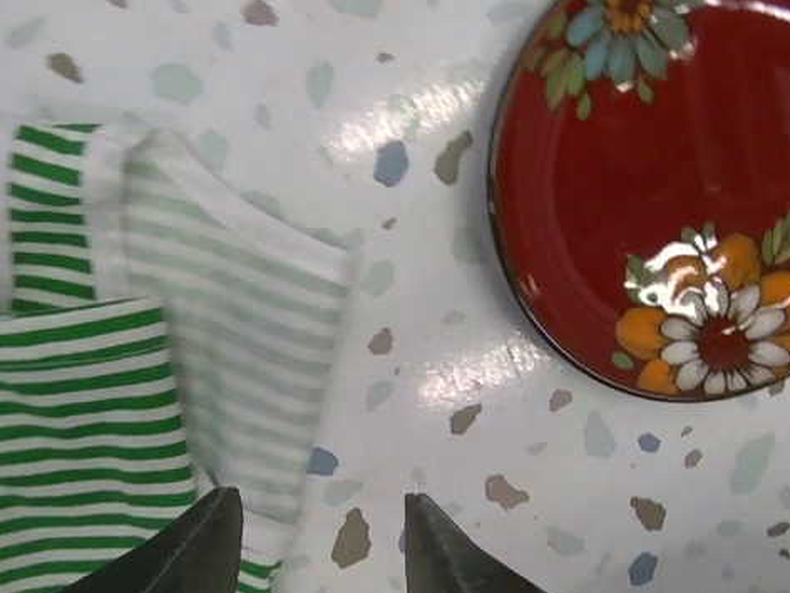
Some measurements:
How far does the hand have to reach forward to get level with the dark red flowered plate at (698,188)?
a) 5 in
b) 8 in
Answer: a) 5 in
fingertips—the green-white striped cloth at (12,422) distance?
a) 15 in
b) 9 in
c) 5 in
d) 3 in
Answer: c) 5 in
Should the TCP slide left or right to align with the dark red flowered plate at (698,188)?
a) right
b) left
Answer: a) right
